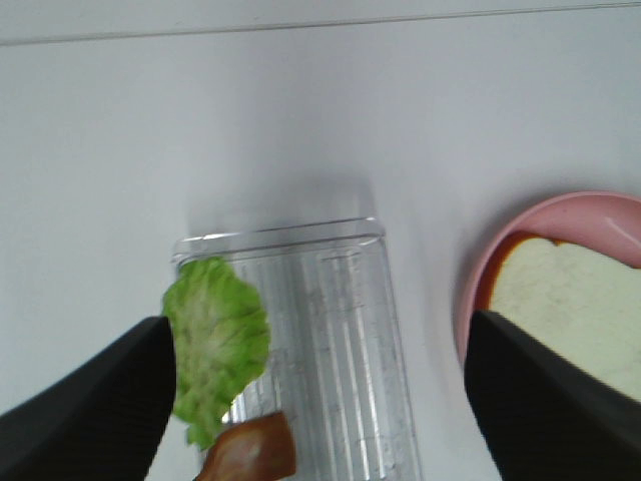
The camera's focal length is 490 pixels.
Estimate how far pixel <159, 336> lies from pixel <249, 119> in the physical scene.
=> That's roughly 10.6 in.
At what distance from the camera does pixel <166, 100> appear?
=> It's about 13.9 in away.
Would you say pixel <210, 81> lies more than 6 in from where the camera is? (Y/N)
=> Y
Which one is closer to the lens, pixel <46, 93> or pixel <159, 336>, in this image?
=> Closer: pixel <159, 336>
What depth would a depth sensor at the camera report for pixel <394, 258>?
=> It's about 14.2 in away.
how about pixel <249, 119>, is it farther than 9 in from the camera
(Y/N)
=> Y
